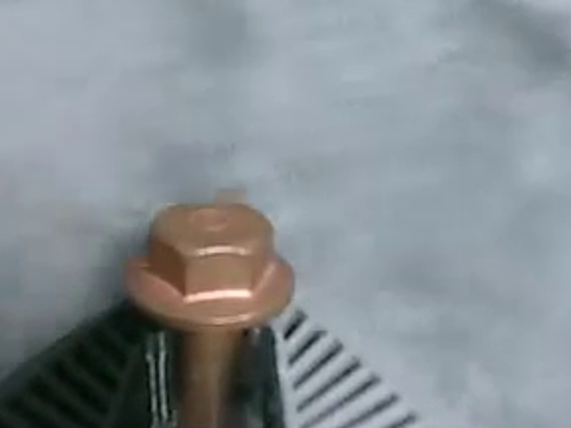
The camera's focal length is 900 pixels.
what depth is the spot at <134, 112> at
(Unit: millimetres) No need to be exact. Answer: roughly 129 mm
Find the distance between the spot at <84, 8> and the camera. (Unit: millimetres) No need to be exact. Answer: roughly 125 mm
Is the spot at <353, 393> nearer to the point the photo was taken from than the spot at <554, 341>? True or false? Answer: true
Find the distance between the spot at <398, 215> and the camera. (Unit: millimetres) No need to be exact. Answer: roughly 129 mm
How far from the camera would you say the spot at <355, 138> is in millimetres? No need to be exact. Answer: roughly 126 mm
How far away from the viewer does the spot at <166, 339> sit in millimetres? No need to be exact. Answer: roughly 121 mm
